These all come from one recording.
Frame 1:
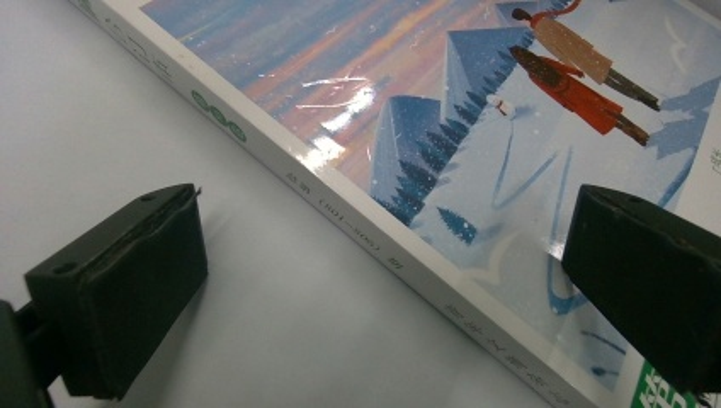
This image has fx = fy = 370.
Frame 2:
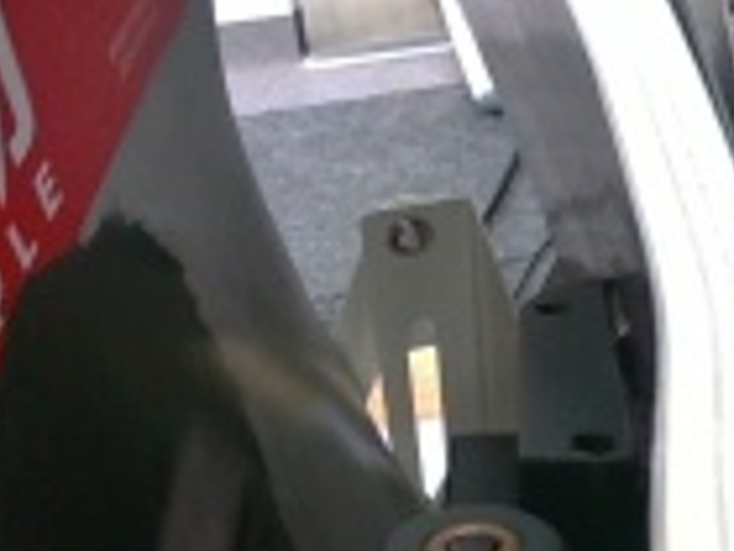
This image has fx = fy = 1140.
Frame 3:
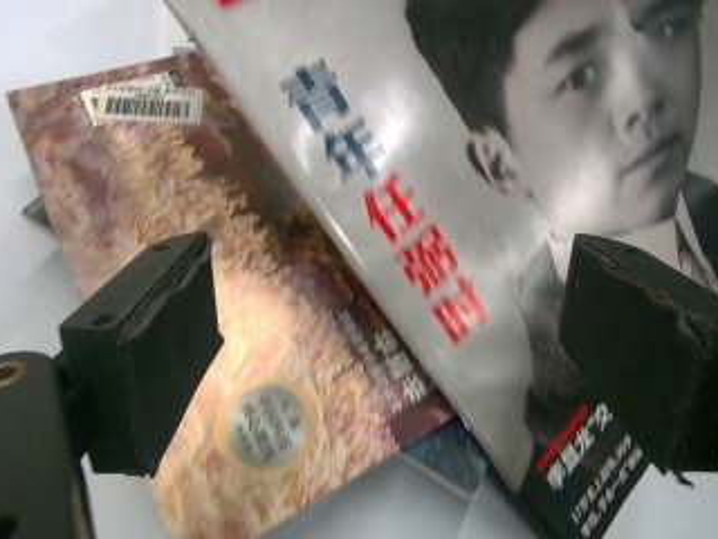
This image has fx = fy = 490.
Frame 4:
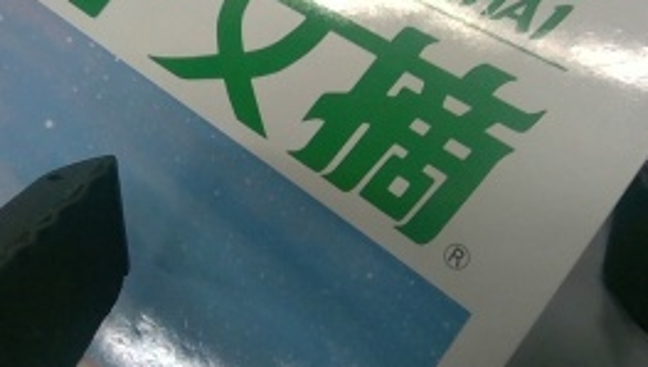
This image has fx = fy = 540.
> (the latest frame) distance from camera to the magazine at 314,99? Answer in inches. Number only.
3.9
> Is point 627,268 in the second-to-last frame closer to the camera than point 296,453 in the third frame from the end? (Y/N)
Y
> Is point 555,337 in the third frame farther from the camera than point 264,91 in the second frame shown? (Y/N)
N
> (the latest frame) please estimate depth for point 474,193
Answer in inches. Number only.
3.5
